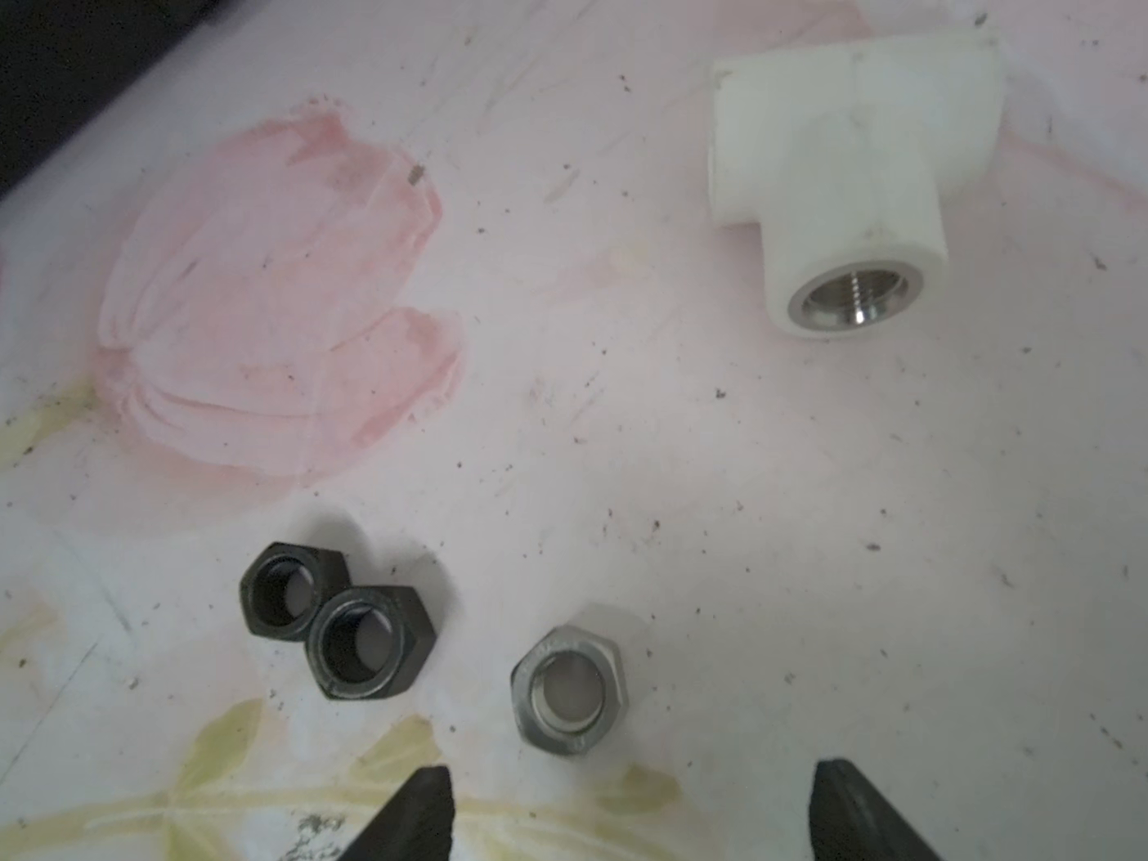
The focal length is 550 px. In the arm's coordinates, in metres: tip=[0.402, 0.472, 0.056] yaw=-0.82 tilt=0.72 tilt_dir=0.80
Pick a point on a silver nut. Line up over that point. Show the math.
Silver nut: pixel (570, 692)
Spot straight below the gripper: (635, 756)
Gap right in the picture ≈ -0.015 m
Gap up in the picture ≈ 0.013 m
Picture right, in the arm's axes = (cos(yaw), sin(yaw)) = (cos(-0.82), sin(-0.82)) = (0.682, -0.731)
Picture up, in the arm's axes = (-sin(yaw), cos(yaw)) = (0.731, 0.682)
Move = gap right · picture right + gap up · picture up = -0.015 · (0.682, -0.731) + 0.013 · (0.731, 0.682) = (-0.001, 0.020) m
Target = tip + move = (0.402, 0.472) + (-0.001, 0.020) = (0.401, 0.492) m
Distance to move = √((-0.001)² + 0.020²) = 0.02002 m
Lined up already (within 0.02 m)? 0.02002 ≥ 0.02, so no
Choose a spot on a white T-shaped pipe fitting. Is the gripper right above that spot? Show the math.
White T-shaped pipe fitting: pixel (852, 168)
Spot straight below the gripper: (635, 756)
Gap right in the picture ≈ 0.048 m
Gap up in the picture ≈ 0.119 m
Picture right, in the arm's axes = (cos(yaw), sin(yaw)) = (cos(-0.82), sin(-0.82)) = (0.682, -0.731)
Picture up, in the arm's axes = (-sin(yaw), cos(yaw)) = (0.731, 0.682)
Move = gap right · picture right + gap up · picture up = 0.048 · (0.682, -0.731) + 0.119 · (0.731, 0.682) = (0.120, 0.046) m
Target = tip + move = (0.402, 0.472) + (0.120, 0.046) = (0.522, 0.518) m
Distance to move = √(0.120² + 0.046²) = 0.129 m
Lined up (within 0.02 m)? 0.129 ≥ 0.02, so no
